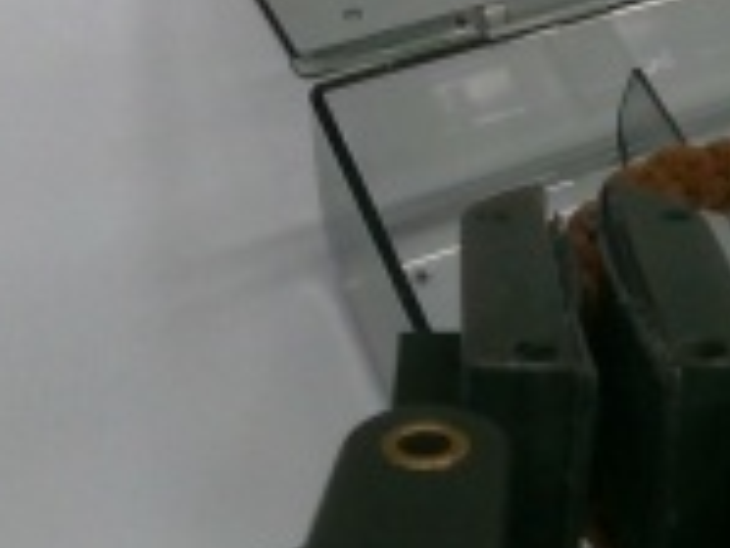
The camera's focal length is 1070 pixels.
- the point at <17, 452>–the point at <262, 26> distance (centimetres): 10
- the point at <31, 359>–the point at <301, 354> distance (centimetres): 5
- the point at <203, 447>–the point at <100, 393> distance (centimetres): 2
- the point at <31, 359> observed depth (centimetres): 19
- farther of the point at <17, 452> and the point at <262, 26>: point at <262, 26>
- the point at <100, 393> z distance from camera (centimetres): 19
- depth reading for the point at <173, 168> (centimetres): 21
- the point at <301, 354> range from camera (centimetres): 19
